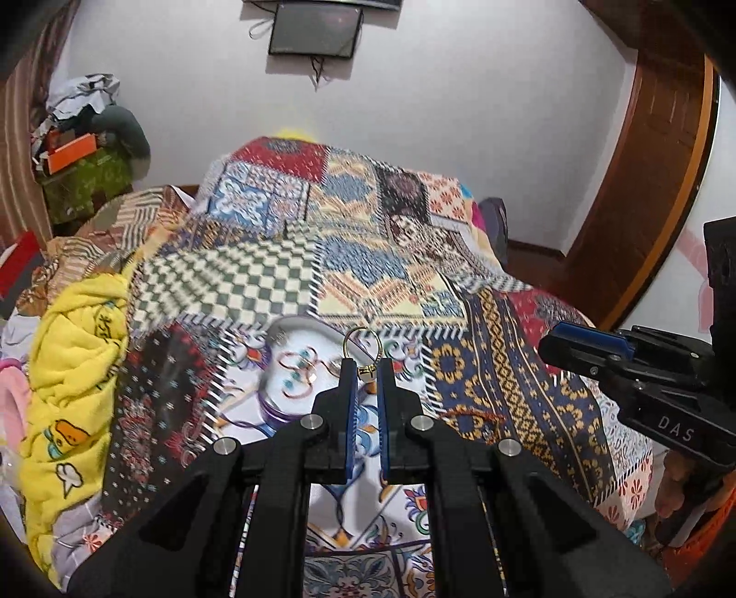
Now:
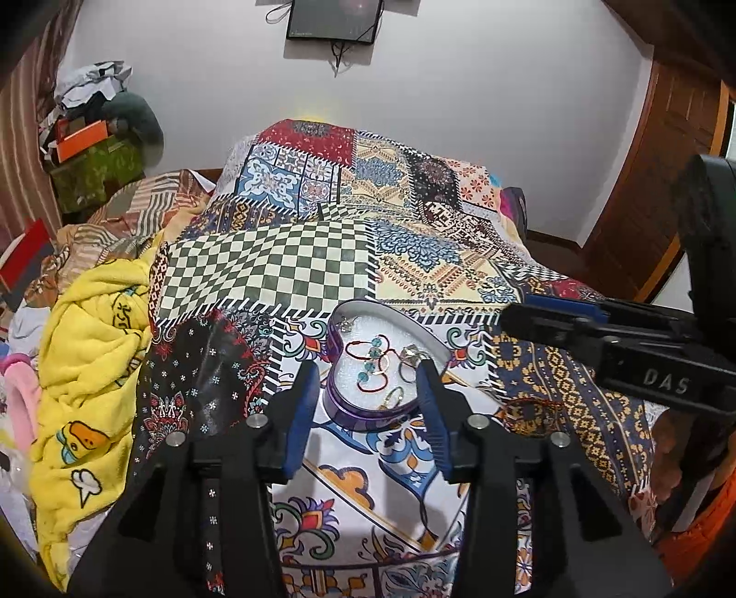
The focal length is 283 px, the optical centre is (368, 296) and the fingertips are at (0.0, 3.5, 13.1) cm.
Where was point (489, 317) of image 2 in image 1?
[428, 331]
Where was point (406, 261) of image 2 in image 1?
[349, 277]
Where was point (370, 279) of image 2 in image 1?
[313, 296]
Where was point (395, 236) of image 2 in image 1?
[342, 253]
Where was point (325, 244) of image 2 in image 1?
[275, 263]
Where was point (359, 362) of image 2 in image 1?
[287, 371]
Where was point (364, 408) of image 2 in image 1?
[288, 412]
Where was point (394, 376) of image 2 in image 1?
[320, 385]
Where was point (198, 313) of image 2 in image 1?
[162, 325]
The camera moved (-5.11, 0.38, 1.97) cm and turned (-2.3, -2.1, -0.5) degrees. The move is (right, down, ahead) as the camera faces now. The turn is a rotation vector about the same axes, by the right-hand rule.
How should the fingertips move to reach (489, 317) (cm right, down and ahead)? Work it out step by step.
In image 1: (428, 331)
Lens distortion: too large to triangulate
Depth by eye ≈ 27.6 cm
Right of the camera ≈ 12.6 cm
Down from the camera ≈ 2.2 cm
From the fingertips = (right, down, depth) − fingertips = (12.6, 2.2, 27.6) − (0.0, 3.5, 13.1) = (12.6, -1.3, 14.5) cm
Would the fingertips close on that exact spot? no
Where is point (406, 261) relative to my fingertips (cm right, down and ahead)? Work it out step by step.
In image 1: (349, 277)
Lens distortion: small
Corrected for the turn = (349, 277) rotated by (2.3, 2.1, 0.5) degrees = (360, 265)
Parallax in x = 360 − 406 = -46 px
Pixels from centre = 360 − 368 = -8 px
Depth = (focal length × move right − pixels from centre × move ahead) ÷ parallax = (283 × (-5.11) − (-8) × 1.97) ÷ (-46) = (-1446.13 − (-15.76)) ÷ (-46) = -1430.37 ÷ (-46) = 31.1 cm
Right of the camera = (x − centre x) × depth ÷ focal length = (406 − 368) × 31.1 ÷ 283 = 4.2 cm
Down from the camera = (y − centre y) × depth ÷ focal length = (261 − 296) × 31.1 ÷ 283 = -3.8 cm
From the fingertips = (right, down, depth) − fingertips = (4.2, -3.8, 31.1) − (0.0, 3.5, 13.1) = (4.2, -7.3, 18.0) cm
Would the fingertips close on that exact spot? no
